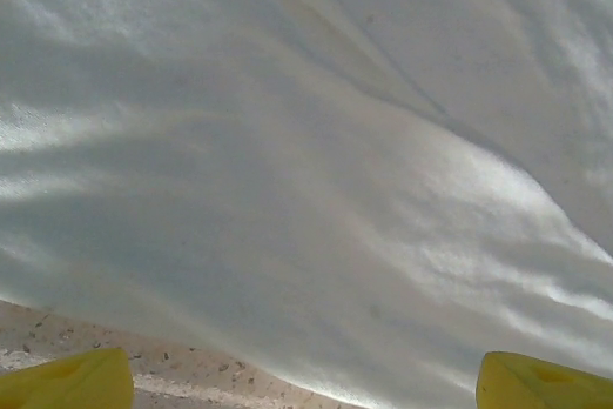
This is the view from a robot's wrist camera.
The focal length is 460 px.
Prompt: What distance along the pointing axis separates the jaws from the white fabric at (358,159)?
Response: The forward offset of the white fabric from the gripper's fingertips along the gripper's axis is 12.0 centimetres.

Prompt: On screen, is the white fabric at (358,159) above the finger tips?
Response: Yes.

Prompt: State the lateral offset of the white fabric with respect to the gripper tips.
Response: The left/right gap between the gripper fingers and the white fabric measures 2.3 centimetres right.

